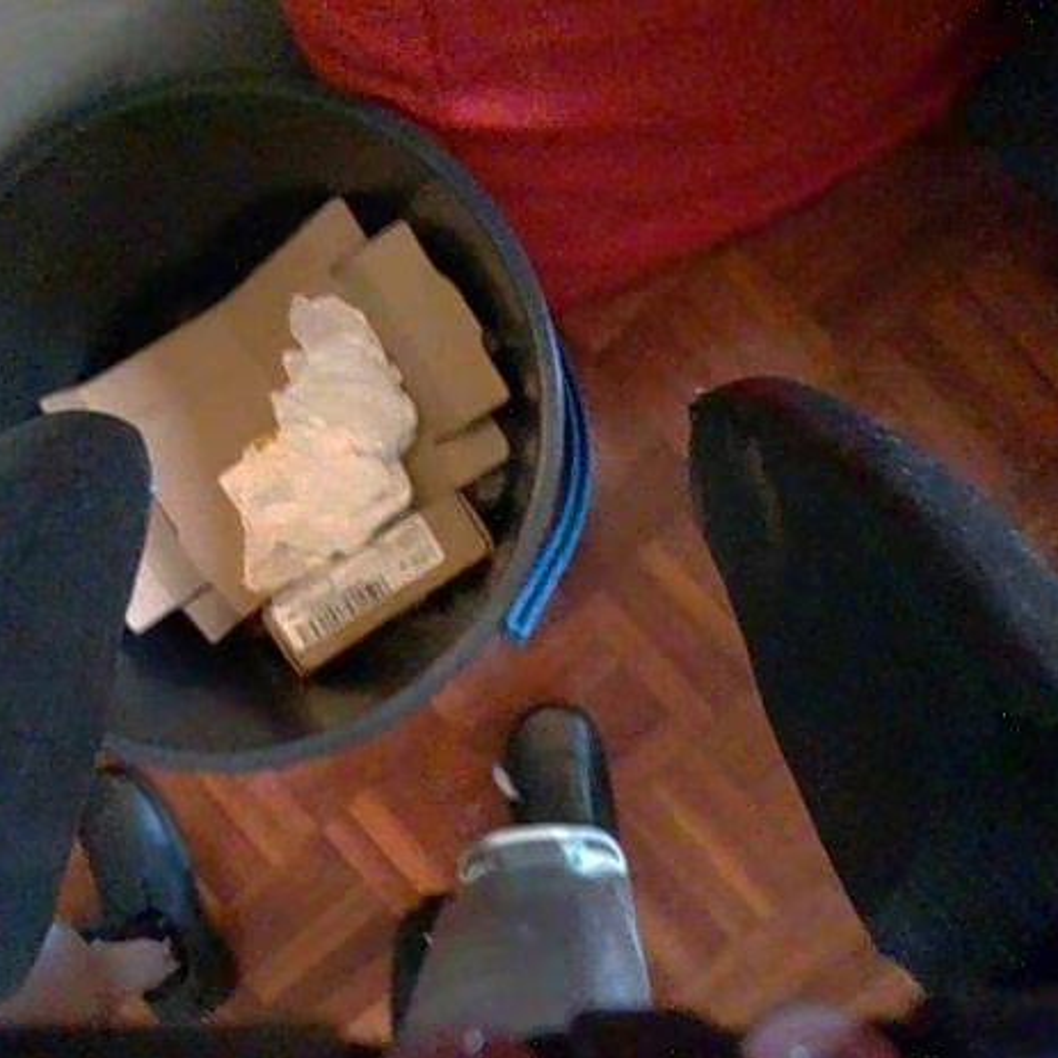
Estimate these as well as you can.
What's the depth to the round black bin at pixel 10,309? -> 42.6 centimeters
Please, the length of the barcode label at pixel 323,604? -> 9.4 centimeters
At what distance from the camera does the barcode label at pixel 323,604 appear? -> 48.6 centimeters
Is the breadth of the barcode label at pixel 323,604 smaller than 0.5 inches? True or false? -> false
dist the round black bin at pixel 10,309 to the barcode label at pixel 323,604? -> 20.9 centimeters
